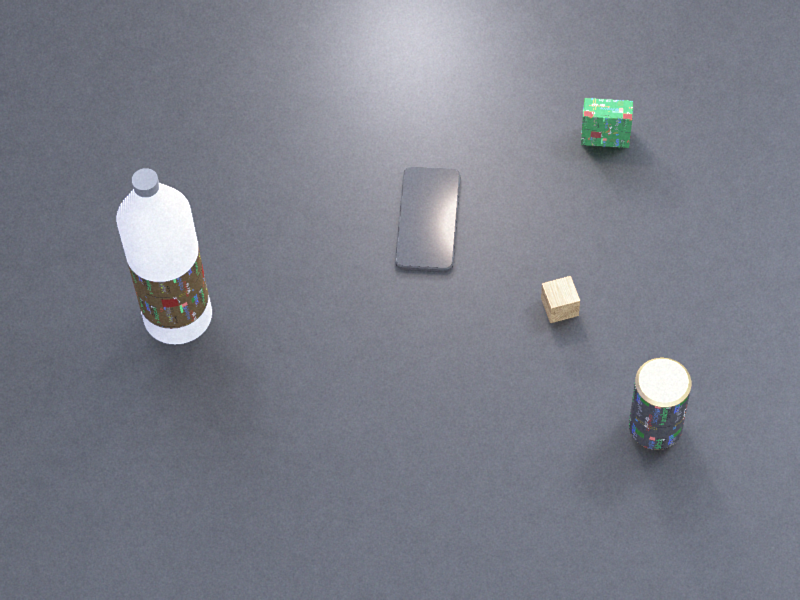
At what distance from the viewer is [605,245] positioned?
2.664 m

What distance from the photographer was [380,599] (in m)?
2.426

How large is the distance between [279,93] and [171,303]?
417mm

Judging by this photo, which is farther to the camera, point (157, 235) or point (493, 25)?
point (493, 25)

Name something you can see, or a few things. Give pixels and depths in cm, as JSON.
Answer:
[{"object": "box", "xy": [607, 122], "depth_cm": 269.3}, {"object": "can", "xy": [659, 403], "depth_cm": 241.1}]

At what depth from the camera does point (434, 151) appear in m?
2.745

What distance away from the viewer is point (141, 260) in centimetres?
243.7

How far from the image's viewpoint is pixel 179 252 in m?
2.436

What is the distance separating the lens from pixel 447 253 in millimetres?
2654

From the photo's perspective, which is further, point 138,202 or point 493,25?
point 493,25

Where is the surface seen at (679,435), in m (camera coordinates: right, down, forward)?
(0.340, 0.165, 2.506)

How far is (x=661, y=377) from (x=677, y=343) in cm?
17.1

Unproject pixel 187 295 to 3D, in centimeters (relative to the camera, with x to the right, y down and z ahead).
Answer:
(-26.0, -0.6, 252.0)

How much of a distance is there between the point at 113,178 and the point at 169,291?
0.996ft

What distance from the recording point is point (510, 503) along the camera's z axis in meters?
2.483

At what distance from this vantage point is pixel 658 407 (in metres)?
2.414

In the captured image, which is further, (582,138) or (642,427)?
(582,138)

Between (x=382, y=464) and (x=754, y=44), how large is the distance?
80.9cm
